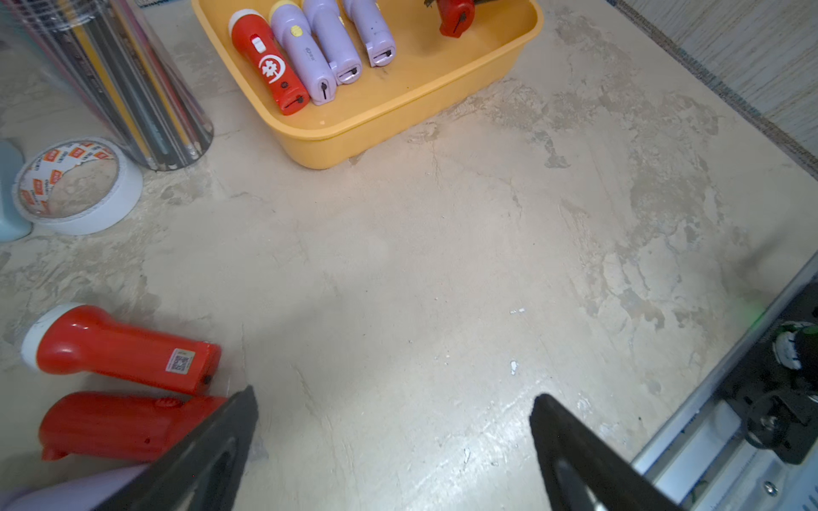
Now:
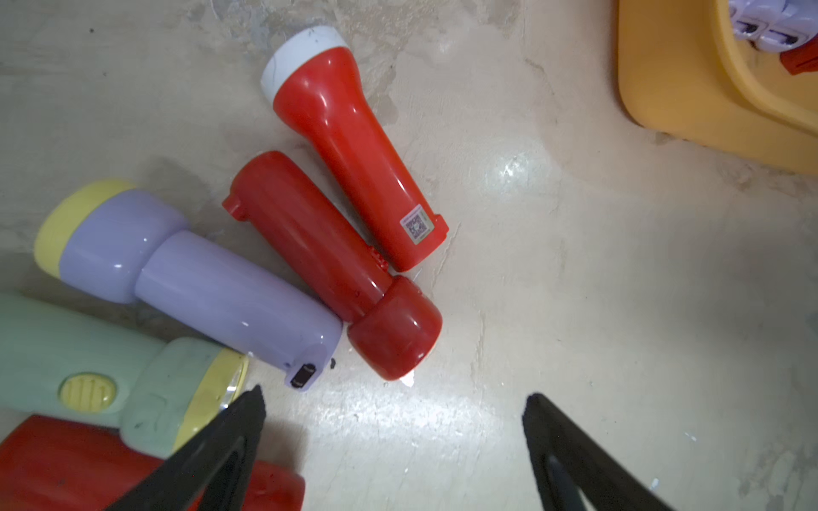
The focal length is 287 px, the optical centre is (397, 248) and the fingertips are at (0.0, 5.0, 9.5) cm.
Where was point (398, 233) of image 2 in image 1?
[169, 377]
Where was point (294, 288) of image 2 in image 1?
[109, 472]
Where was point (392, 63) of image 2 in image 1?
[141, 273]
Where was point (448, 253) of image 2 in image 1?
[244, 348]
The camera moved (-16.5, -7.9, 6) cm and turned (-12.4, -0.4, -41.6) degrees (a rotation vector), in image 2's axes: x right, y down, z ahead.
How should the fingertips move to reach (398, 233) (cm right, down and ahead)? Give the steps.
Match in image 1: (169, 377)
Lens distortion: small
Without the rotation = (169, 377) rotated by (12.4, 0.4, 41.6) degrees = (168, 137)
Shift in x = 168 - 398 = -230 px
Pixels from centre = 168 - 397 = -229 px
Depth = (focal length · move right - pixels from centre · move ahead) / shift = (287 · (-16.5) - (-229) · 6) / (-230) = (-4735.5 - (-1374)) / (-230) = -3361.5 / (-230) = 14.6 cm
Right of the camera = (x - centre x) · depth / focal length = (398 - 397) · 14.6 / 287 = 0.1 cm
Down from the camera = (y - centre y) · depth / focal length = (233 - 248) · 14.6 / 287 = -0.8 cm
Offset = (right, down, depth) - fingertips = (0.1, -0.8, 14.6) - (0.0, 5.0, 9.5) = (0.1, -5.8, 5.1) cm
Between the fingers? no
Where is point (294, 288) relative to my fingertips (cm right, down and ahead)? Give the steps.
Match in image 1: (109, 472)
Lens distortion: small
Without the rotation = (109, 472) rotated by (12.4, 0.4, 41.6) degrees = (78, 170)
Shift in x = 78 - 294 = -216 px
Pixels from centre = 78 - 397 = -319 px
Depth = (focal length · move right - pixels from centre · move ahead) / shift = (287 · (-16.5) - (-319) · 6) / (-216) = (-4735.5 - (-1914)) / (-216) = -2821.5 / (-216) = 13.1 cm
Right of the camera = (x - centre x) · depth / focal length = (294 - 397) · 13.1 / 287 = -4.7 cm
Down from the camera = (y - centre y) · depth / focal length = (288 - 248) · 13.1 / 287 = 1.8 cm
Offset = (right, down, depth) - fingertips = (-4.7, 1.8, 13.1) - (0.0, 5.0, 9.5) = (-4.7, -3.2, 3.6) cm
Between the fingers? no
